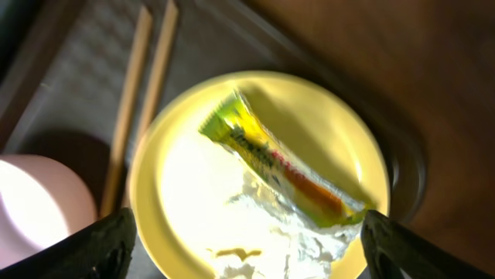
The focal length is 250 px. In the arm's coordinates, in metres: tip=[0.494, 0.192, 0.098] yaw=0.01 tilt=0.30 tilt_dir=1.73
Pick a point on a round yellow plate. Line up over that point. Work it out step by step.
Round yellow plate: pixel (184, 170)
Spot straight below the gripper: (250, 175)
Error right in the picture: about -0.054 m
Error up in the picture: about -0.004 m
Picture right, in the arm's axes = (cos(yaw), sin(yaw)) = (cos(0.01), sin(0.01)) = (1.000, 0.010)
Picture up, in the arm's axes = (-sin(yaw), cos(yaw)) = (-0.010, 1.000)
Move = error right * picture right + error up * picture up = -0.054 * (1.000, 0.010) + (-0.004) * (-0.010, 1.000) = (-0.054, -0.005) m
Goal = tip + move = (0.494, 0.192) + (-0.054, -0.005) = (0.440, 0.187) m
Length of the move = sqrt((-0.054)^2 + (-0.005)^2) = 0.054 m
Lined up already (within 0.02 m)? 0.054 >= 0.02, so no
